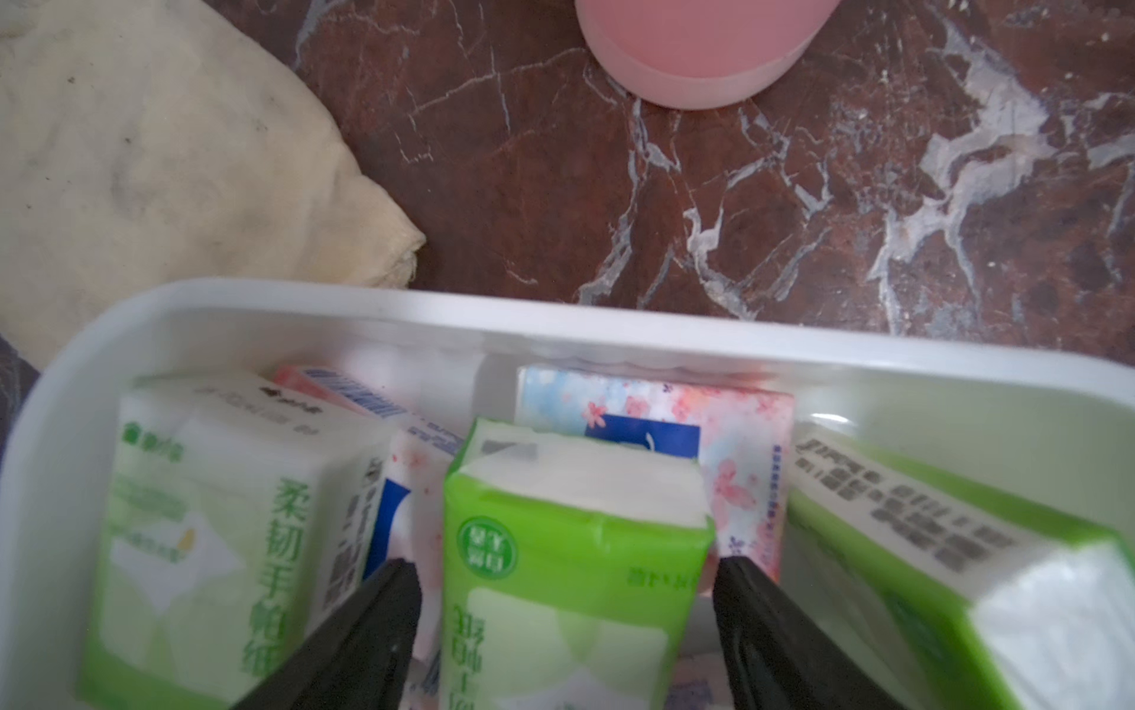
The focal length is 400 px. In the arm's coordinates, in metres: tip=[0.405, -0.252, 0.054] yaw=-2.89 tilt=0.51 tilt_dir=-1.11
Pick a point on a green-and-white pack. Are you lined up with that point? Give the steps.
Green-and-white pack: at (570, 616)
Spot straight below the gripper: (565, 577)
Gap right in the image ≈ 0.003 m
Gap up in the image ≈ 0.002 m
Image right, in the arm's axes = (cos(yaw), sin(yaw)) = (cos(-2.89), sin(-2.89)) = (-0.969, -0.249)
Image up, in the arm's axes = (-sin(yaw), cos(yaw)) = (0.249, -0.969)
Move = gap right × image right + gap up × image up = 0.003 × (-0.969, -0.249) + 0.002 × (0.249, -0.969) = (-0.002, -0.003) m
New position = tip + move = (0.405, -0.252) + (-0.002, -0.003) = (0.403, -0.255) m
Length of the move = √((-0.002)² + (-0.003)²) = 0.004 m
Lined up (within 0.02 m)? 0.004 < 0.02, so yes
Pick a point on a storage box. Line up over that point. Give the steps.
Storage box: at (553, 313)
Spot straight below the gripper: (565, 577)
Gap right in the image ≈ 0.000 m
Gap up in the image ≈ 0.057 m
Image right, in the arm's axes = (cos(yaw), sin(yaw)) = (cos(-2.89), sin(-2.89)) = (-0.969, -0.249)
Image up, in the arm's axes = (-sin(yaw), cos(yaw)) = (0.249, -0.969)
Move = gap right × image right + gap up × image up = 0.000 × (-0.969, -0.249) + 0.057 × (0.249, -0.969) = (0.014, -0.055) m
New position = tip + move = (0.405, -0.252) + (0.014, -0.055) = (0.419, -0.307) m
Length of the move = √(0.014² + (-0.055)²) = 0.057 m
Lined up to begin with (within 0.02 m)? 0.057 ≥ 0.02, so no
